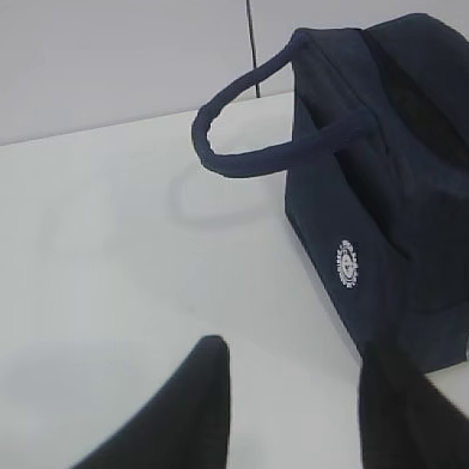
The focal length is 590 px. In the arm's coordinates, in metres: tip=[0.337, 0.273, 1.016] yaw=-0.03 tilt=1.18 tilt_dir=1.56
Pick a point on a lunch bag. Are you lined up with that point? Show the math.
Lunch bag: pixel (426, 194)
Going straight down, the gripper lands: below the image
Offset right in the image ~ 0.073 m
Offset up in the image ~ 0.189 m
Image right, in the arm's axes = (cos(yaw), sin(yaw)) = (cos(-0.03), sin(-0.03)) = (1.000, -0.030)
Image up, in the arm's axes = (-sin(yaw), cos(yaw)) = (0.030, 1.000)
Move = offset right * image right + offset up * image up = 0.073 * (1.000, -0.030) + 0.189 * (0.030, 1.000) = (0.079, 0.187) m
Target = tip + move = (0.337, 0.273) + (0.079, 0.187) = (0.416, 0.460) m
Distance to move = sqrt(0.079**2 + 0.187**2) = 0.203 m
Lined up (within 0.02 m)? 0.203 >= 0.02, so no
